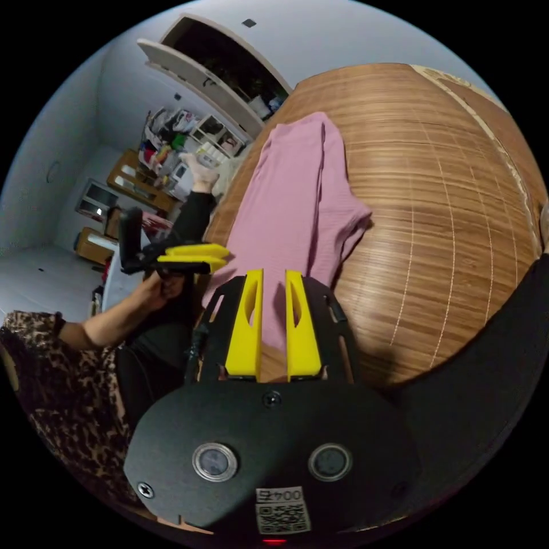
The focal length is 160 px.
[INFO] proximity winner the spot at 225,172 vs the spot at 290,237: The spot at 290,237.
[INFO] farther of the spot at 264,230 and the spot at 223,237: The spot at 223,237.
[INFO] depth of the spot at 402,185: 8.5 inches.
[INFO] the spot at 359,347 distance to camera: 8.3 inches.
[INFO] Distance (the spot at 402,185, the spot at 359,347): 11.9 inches.
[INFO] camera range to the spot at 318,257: 10.2 inches.
